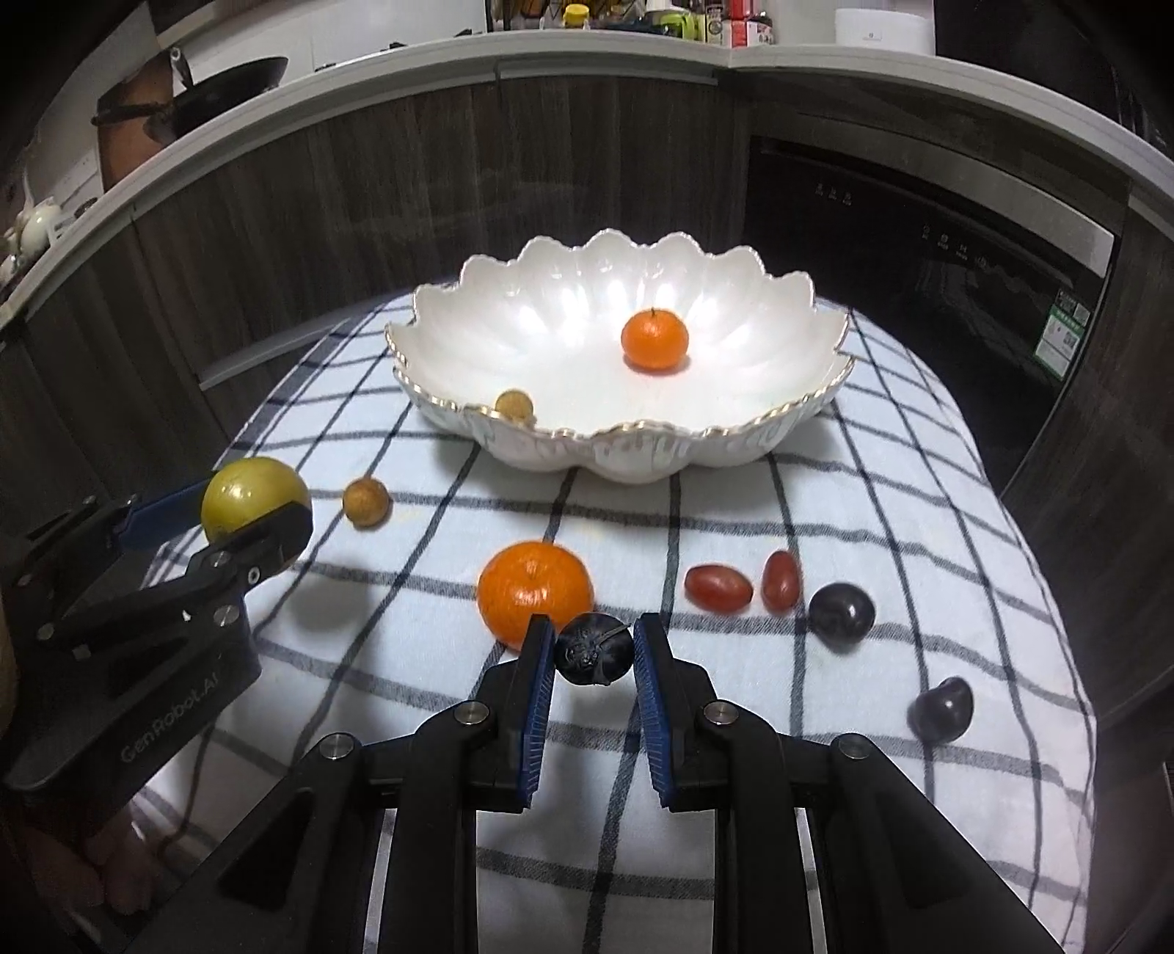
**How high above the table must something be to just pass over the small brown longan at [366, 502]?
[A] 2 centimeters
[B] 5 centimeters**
[A] 2 centimeters

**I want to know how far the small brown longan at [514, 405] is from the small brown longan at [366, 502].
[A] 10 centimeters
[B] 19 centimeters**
[A] 10 centimeters

